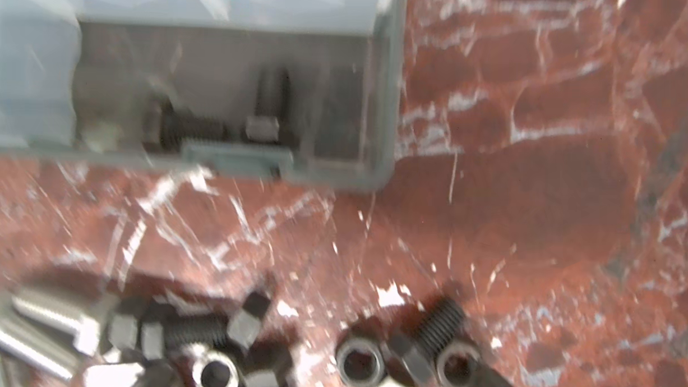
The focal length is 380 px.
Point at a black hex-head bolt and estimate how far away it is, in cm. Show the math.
Pixel: (417, 349)
Edges: (402, 364), (464, 313)
Size in the image = sqrt((464 - 402)^2 + (364 - 313)^2) = 80 px
Real size: about 3.4 cm
Depth = focal length * real size / size in the image = 380 * 3.4 / 80 = 16.1 cm
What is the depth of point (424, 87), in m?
0.178
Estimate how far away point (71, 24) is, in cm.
17.9
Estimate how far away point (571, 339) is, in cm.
17.3
